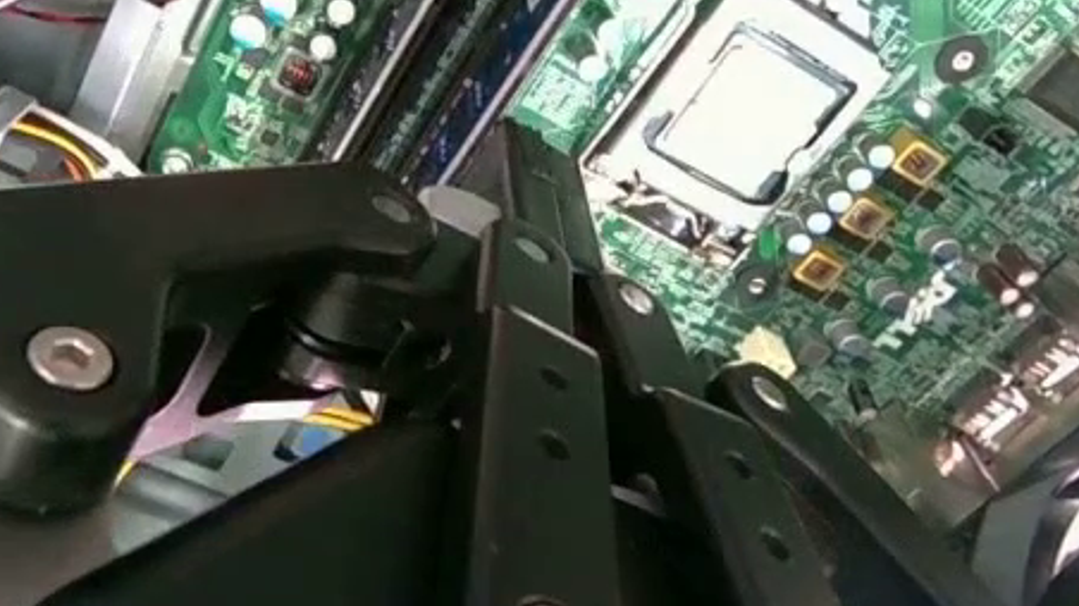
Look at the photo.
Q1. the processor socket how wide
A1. 5.8 centimeters

